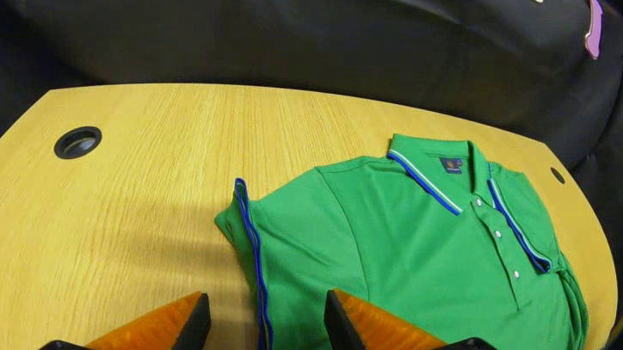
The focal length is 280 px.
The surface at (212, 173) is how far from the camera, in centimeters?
20.2cm.
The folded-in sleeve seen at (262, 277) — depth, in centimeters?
14.3cm.
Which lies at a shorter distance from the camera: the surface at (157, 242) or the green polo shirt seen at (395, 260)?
The surface at (157, 242).
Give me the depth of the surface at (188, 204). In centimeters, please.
17.4cm.
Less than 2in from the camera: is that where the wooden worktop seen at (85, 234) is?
No.
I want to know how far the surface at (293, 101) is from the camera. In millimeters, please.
318mm.
